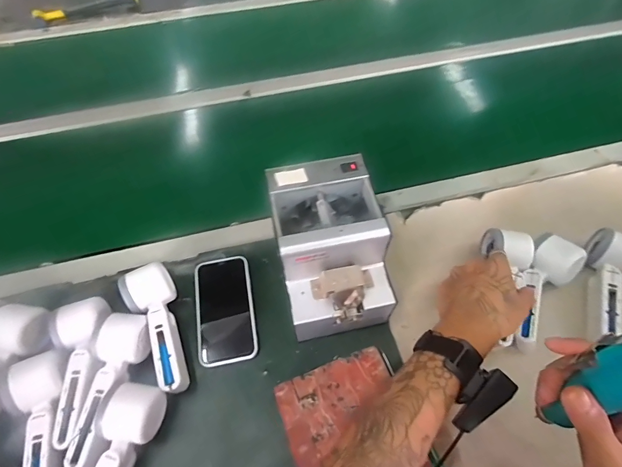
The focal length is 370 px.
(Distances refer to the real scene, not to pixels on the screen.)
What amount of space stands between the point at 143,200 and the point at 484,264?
1.181 metres

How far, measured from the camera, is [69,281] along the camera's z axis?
1.704ft

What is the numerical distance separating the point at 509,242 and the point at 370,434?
0.316 m

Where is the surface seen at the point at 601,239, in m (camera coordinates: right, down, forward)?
(0.403, 0.008, 0.501)

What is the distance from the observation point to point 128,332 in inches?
17.45

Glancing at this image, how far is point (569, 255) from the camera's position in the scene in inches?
18.55

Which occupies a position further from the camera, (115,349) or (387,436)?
(115,349)

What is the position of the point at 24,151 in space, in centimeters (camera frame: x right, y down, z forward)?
(-80.7, -23.1, 105.7)

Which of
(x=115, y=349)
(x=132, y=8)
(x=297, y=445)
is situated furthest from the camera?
(x=132, y=8)

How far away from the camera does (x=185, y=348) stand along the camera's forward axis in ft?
1.562

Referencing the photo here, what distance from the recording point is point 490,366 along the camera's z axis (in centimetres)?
47.3

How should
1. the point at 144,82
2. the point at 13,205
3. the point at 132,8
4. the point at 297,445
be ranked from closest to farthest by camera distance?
the point at 297,445 < the point at 132,8 < the point at 13,205 < the point at 144,82

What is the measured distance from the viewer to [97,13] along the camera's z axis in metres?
0.898

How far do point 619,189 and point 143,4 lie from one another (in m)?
1.173

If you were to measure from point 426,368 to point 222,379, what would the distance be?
0.825ft

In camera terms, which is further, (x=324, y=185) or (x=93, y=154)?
(x=93, y=154)

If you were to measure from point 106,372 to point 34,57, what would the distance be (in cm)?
114.0

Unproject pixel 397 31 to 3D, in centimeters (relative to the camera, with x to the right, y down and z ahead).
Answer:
(35.4, -81.8, 148.4)

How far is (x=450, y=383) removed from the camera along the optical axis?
34.0 centimetres

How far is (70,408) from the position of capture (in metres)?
0.411

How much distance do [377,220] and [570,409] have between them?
229mm

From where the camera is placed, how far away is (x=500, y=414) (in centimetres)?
44.1

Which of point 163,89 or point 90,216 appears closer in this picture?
point 90,216
